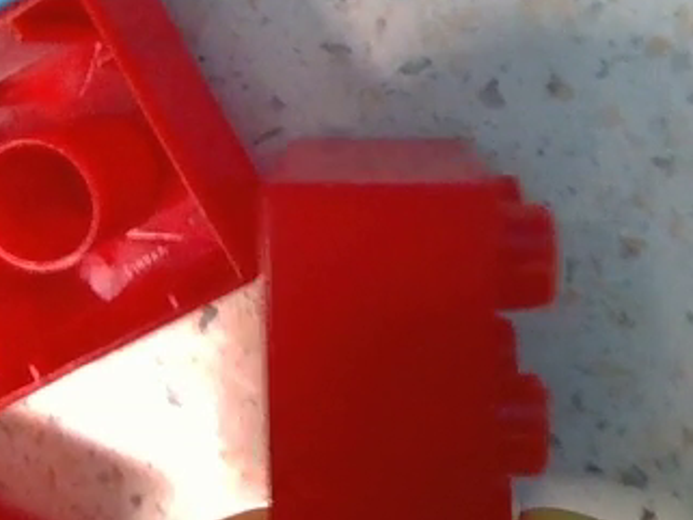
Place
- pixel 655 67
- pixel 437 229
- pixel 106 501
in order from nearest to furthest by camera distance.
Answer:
pixel 437 229, pixel 655 67, pixel 106 501

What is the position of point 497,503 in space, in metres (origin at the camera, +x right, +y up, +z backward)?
(0.013, -0.021, -0.074)

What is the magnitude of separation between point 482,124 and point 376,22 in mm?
16

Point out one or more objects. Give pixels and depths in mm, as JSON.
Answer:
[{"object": "red rectangular plastic brick", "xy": [391, 357], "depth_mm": 72}]

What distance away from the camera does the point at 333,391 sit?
72 mm

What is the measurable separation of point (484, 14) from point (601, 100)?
0.053ft

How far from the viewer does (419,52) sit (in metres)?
0.09

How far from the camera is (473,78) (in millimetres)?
93

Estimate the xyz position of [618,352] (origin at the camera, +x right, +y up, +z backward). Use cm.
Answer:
(3.2, -1.1, -9.9)

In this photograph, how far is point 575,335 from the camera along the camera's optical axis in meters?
0.10

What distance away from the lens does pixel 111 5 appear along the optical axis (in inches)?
3.02

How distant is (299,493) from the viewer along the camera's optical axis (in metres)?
0.07

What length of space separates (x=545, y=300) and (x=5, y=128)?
0.194ft

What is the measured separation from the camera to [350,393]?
2.85 inches

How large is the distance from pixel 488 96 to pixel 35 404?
68 mm

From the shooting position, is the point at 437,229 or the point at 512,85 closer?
the point at 437,229

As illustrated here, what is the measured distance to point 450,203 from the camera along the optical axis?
69 mm
